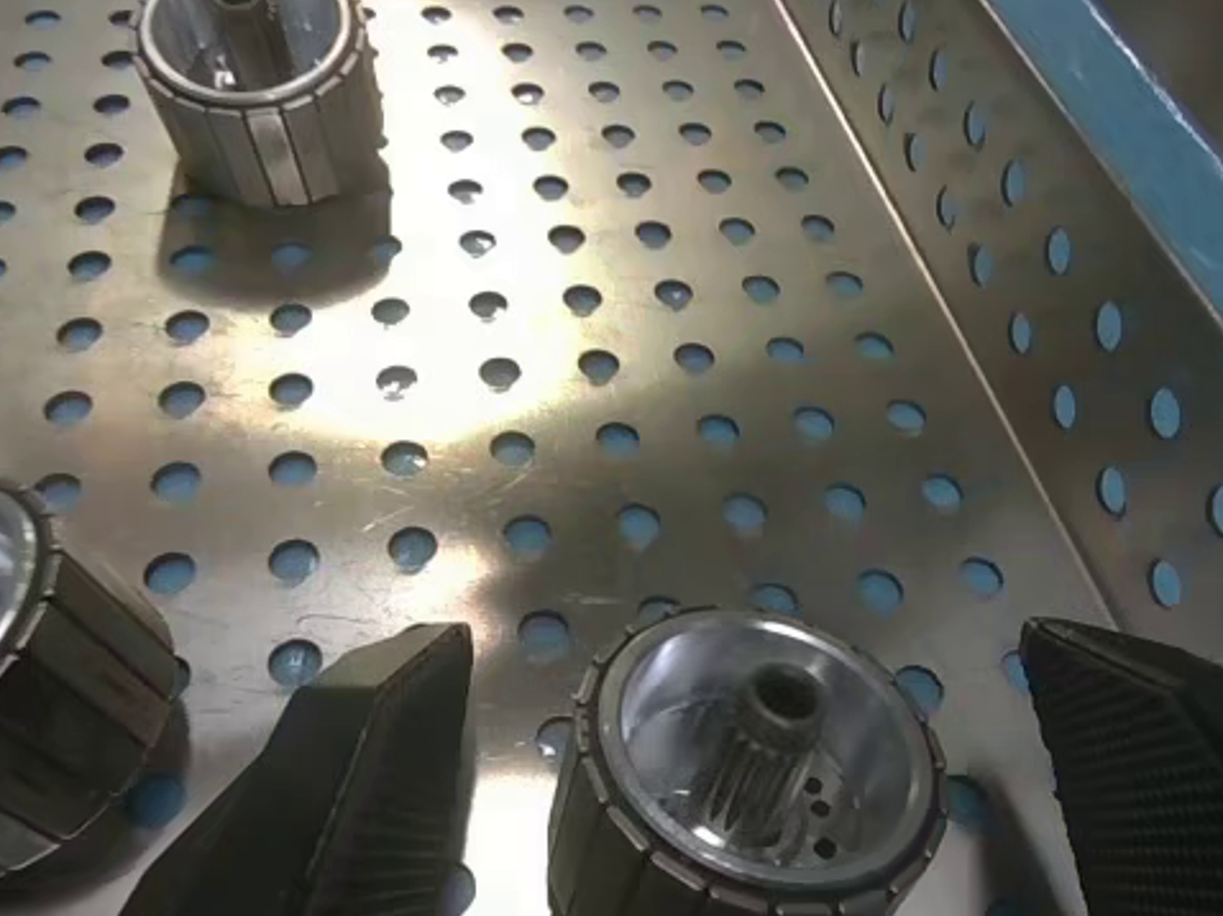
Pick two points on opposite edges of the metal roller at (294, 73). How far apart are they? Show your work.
Actual size ≈ 3.3 cm
Edge pixels: (152, 97), (372, 60)
Apparent size = √((372 − 152)² + (97 − 60)²) = 223 px
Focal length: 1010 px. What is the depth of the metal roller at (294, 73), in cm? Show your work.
Depth = focal length × actual size / apparent size = 1010 × 3.3 / 223 = 14.9 cm
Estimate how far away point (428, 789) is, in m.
0.095
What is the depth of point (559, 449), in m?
0.140
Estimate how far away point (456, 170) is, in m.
0.173
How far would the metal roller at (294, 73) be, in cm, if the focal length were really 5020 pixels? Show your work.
Depth = focal length × actual size / apparent size = 5020 × 3.3 / 223 = 74.3 cm
